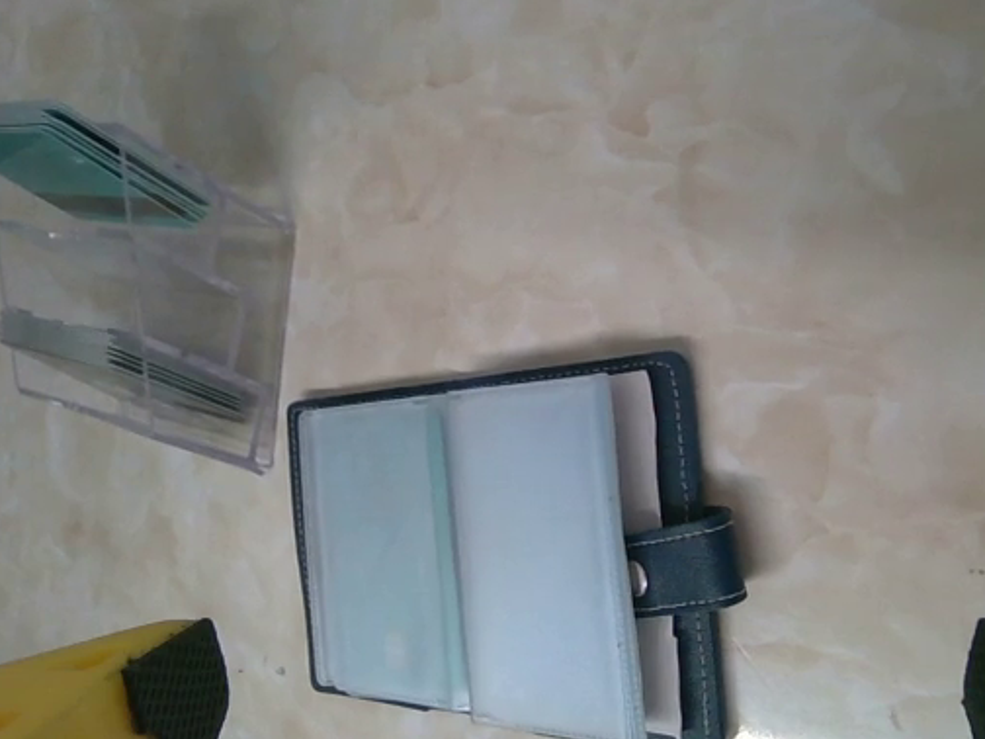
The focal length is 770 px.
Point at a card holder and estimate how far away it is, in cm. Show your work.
Pixel: (471, 515)
Opposite edges: (499, 376), (538, 732)
Size in the image = sqrt((538 - 499)**2 + (732 - 376)**2) = 358 px
True size ~ 9.9 cm
Depth = focal length * true size / size in the image = 770 * 9.9 / 358 = 21.3 cm
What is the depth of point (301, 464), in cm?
26.8
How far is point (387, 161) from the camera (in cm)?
26.2
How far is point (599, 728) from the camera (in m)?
0.20
